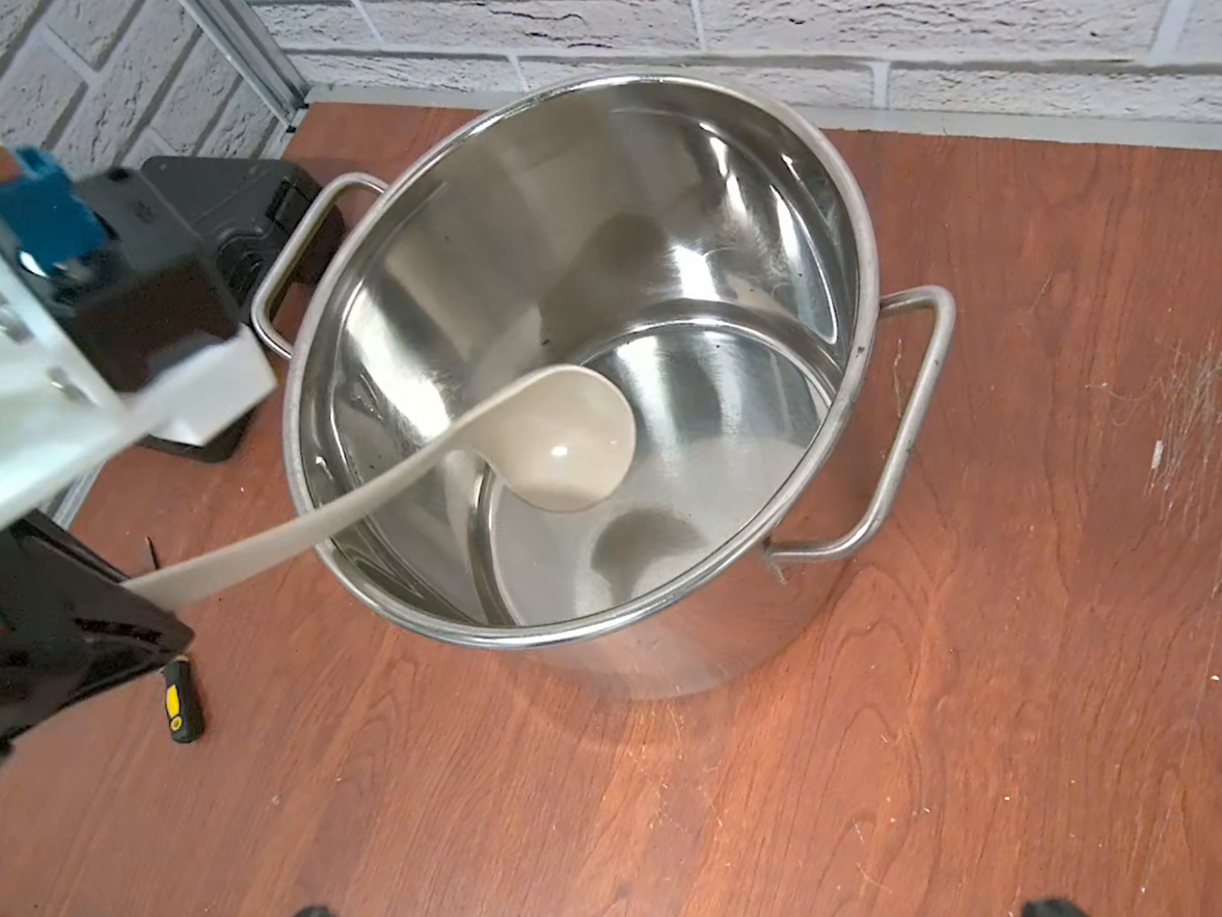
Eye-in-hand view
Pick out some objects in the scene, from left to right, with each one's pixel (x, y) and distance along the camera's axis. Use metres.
- black yellow screwdriver: [183, 707]; 0.461 m
- stainless steel pot: [702, 247]; 0.407 m

